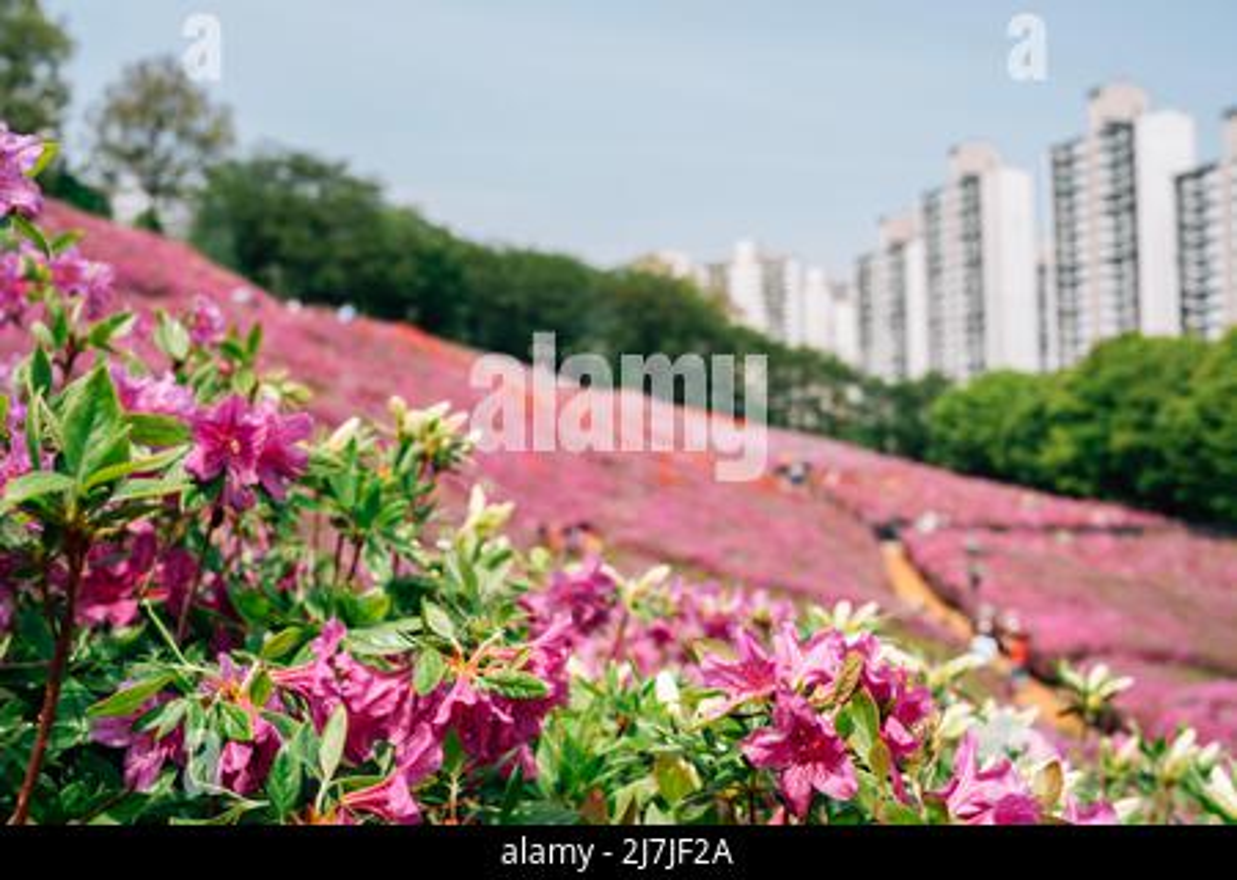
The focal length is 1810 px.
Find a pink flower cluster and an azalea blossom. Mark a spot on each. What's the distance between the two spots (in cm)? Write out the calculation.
Pink flower cluster: at (804, 721), depth ~ 88.7 cm
Azalea blossom: at (353, 694), depth ~ 89.8 cm
Gap across the image ~ 22.3 cm
Depth gap = 89.8 - 88.7 = 1.1 cm
Total distance = sqrt(gap across the image**2 + depth gap**2) = sqrt(22.3**2 + 1.1**2) = 22.3 cm
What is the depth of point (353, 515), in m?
0.924
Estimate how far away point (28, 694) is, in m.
0.903
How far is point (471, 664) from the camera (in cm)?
89.4
